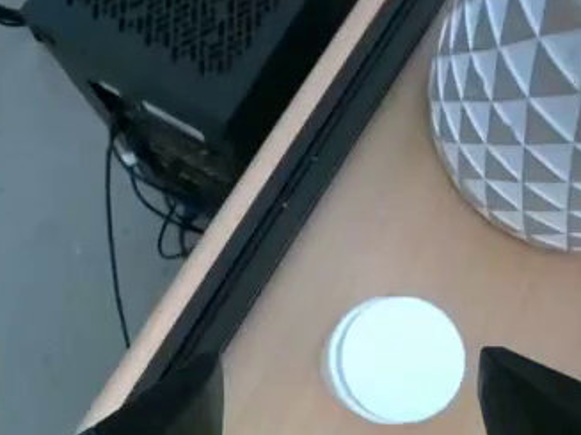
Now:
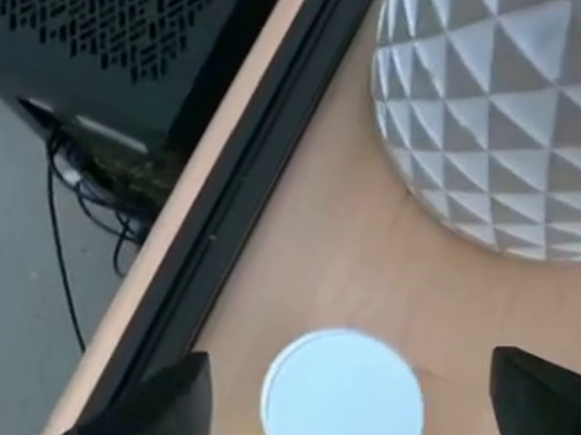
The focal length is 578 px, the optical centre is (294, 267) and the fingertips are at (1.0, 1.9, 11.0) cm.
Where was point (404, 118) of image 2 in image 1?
[455, 115]
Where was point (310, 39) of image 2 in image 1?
[375, 52]
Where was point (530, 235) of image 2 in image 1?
[554, 222]
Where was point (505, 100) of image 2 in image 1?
[541, 102]
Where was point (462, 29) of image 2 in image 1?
[511, 45]
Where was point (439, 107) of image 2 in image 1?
[487, 107]
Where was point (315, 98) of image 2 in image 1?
[377, 98]
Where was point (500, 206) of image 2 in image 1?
[530, 194]
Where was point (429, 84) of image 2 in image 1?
[480, 87]
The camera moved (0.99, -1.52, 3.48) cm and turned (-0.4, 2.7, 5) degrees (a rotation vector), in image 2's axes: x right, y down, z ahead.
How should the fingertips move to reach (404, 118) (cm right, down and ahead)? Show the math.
Same point in image 1: (455, 115)
Lens distortion: small
With the camera's turn undone = (455, 115) rotated by (0.4, -2.7, -5) degrees = (412, 100)
Shift in y = 100 - 118 = -18 px
Pixels from centre = 100 - 267 = -167 px
Depth = (focal length * move down - pixels from centre * move ahead) / shift = (578 * (-1.52) - (-167) * 3.48) / (-18) = (-878.56 - (-581.16)) / (-18) = -297.4 / (-18) = 16.5 cm
Right of the camera = (x - centre x) * depth / focal length = (404 - 294) * 16.5 / 578 = 3.1 cm
Down from the camera = (y - centre y) * depth / focal length = (118 - 267) * 16.5 / 578 = -4.3 cm
From the fingertips = (right, down, depth) - fingertips = (3.1, -4.3, 16.5) - (1.0, 1.9, 11.0) = (2.1, -6.2, 5.5) cm
Would the fingertips close on that exact spot? no
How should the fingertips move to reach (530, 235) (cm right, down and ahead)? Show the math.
Same point in image 1: (554, 222)
Lens distortion: small
With the camera's turn undone = (554, 222) rotated by (0.4, -2.7, -5) degrees = (517, 198)
Shift in y = 198 - 235 = -37 px
Pixels from centre = 198 - 267 = -69 px
Depth = (focal length * move down - pixels from centre * move ahead) / shift = (578 * (-1.52) - (-69) * 3.48) / (-37) = (-878.56 - (-240.12)) / (-37) = -638.44 / (-37) = 17.3 cm
Right of the camera = (x - centre x) * depth / focal length = (530 - 294) * 17.3 / 578 = 7.1 cm
Down from the camera = (y - centre y) * depth / focal length = (235 - 267) * 17.3 / 578 = -1.0 cm
From the fingertips = (right, down, depth) - fingertips = (7.1, -1.0, 17.3) - (1.0, 1.9, 11.0) = (6.1, -2.9, 6.3) cm
Would the fingertips close on that exact spot? no
